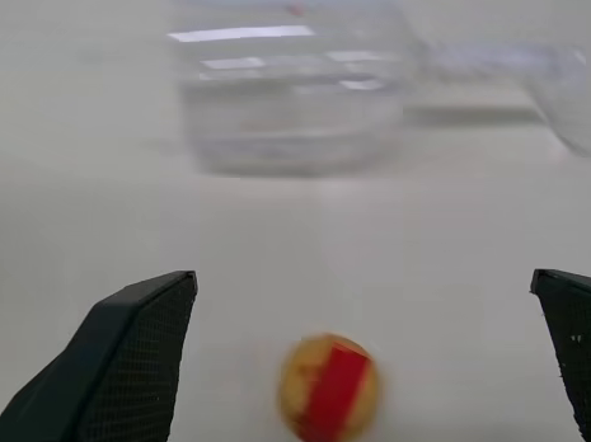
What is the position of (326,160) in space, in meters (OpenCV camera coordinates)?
(0.013, -0.026, 0.221)

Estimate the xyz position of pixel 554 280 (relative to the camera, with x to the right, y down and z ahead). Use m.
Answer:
(0.050, 0.011, 0.093)

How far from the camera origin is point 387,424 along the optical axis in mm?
140

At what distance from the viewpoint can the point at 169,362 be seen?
8.6 cm

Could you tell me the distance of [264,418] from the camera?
136 millimetres

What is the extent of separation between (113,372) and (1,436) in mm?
14

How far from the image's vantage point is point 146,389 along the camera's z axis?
0.248ft

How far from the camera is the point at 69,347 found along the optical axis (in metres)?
0.068

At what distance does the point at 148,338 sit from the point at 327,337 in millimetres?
89

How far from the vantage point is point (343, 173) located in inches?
8.55

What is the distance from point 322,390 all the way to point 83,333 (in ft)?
0.284

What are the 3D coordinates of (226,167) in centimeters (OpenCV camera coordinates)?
(-2.9, -2.3, 21.6)

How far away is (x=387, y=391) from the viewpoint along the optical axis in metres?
0.149

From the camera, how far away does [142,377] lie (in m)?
0.075

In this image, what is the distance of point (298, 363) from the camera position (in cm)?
14.9
